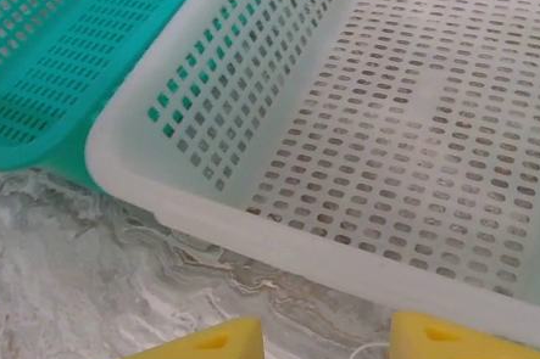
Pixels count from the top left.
how far left-right is the white perforated plastic basket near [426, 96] relative to the hand -> right by 7.5 centimeters
How far does the hand need to go straight ahead to be even with the white perforated plastic basket? -> roughly 25.8 centimeters
